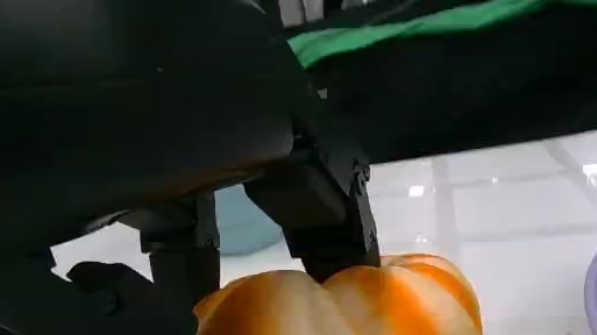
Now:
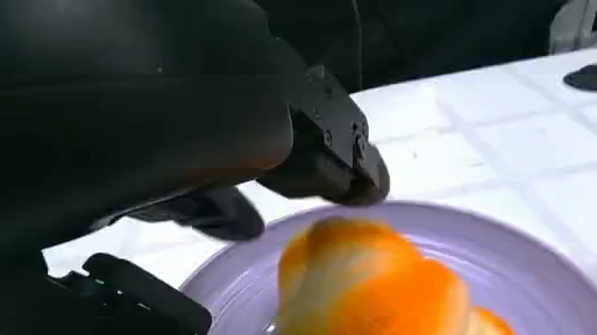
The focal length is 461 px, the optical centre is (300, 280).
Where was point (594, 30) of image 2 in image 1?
out of view
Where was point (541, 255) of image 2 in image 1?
out of view
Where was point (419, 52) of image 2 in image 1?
out of view
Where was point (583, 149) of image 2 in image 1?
out of view
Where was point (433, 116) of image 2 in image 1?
out of view
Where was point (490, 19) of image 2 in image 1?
out of view
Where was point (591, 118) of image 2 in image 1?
out of view
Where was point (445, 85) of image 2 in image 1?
out of view
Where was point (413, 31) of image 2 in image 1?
out of view
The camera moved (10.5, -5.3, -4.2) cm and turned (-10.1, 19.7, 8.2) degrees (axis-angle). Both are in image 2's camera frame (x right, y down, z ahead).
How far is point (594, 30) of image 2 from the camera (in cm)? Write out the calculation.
Match in image 1: out of view, so can't triangulate
Depth by eye ≈ 61.2 cm
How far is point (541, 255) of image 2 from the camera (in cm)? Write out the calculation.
Match in image 1: out of view, so can't triangulate
Depth by eye ≈ 21.5 cm
